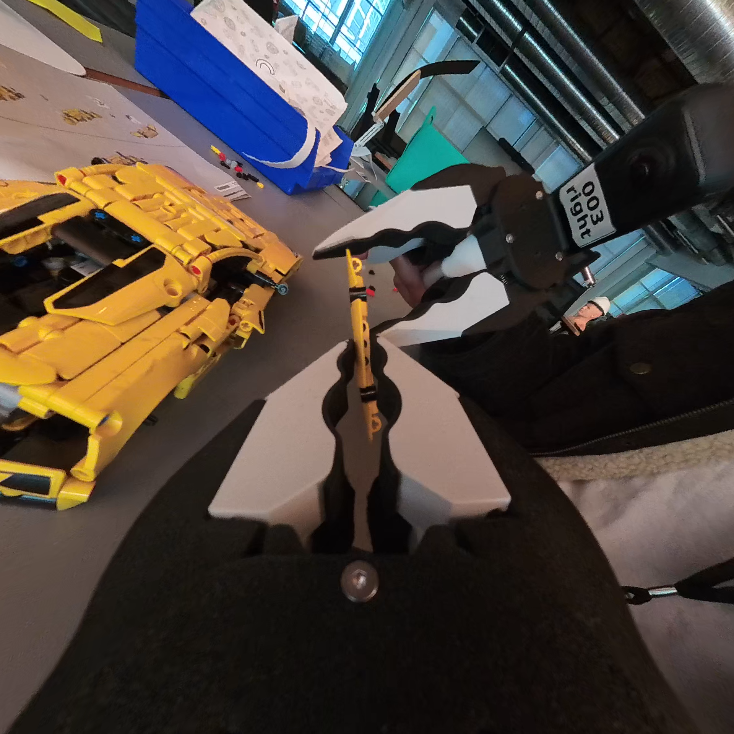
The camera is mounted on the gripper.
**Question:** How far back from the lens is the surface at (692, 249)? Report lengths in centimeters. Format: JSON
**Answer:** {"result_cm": 471.0}

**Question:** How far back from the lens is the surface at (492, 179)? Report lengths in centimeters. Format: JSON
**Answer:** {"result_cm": 18.6}

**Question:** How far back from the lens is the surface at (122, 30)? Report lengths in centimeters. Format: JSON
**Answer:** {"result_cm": 246.8}

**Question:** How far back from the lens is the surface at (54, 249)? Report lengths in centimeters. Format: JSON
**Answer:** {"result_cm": 13.6}

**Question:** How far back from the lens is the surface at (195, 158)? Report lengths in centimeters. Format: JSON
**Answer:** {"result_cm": 37.7}

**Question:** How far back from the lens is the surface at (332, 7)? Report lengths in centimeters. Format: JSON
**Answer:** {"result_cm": 486.7}

